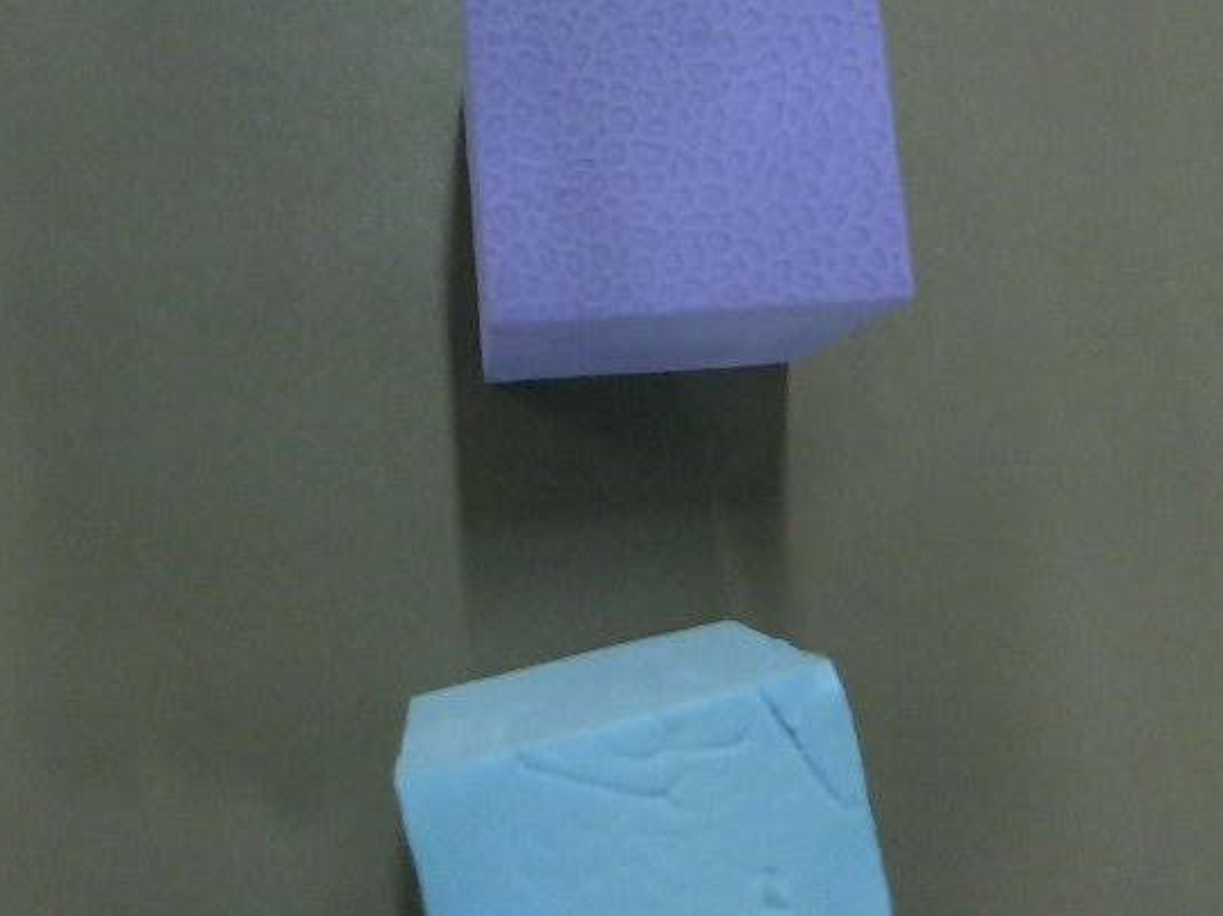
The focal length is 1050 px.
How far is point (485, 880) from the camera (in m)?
0.135
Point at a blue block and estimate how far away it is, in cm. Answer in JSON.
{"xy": [637, 801], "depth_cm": 13.8}
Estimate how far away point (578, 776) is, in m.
0.138
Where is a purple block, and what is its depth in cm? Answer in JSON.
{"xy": [676, 135], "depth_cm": 14.6}
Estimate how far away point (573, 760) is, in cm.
13.8
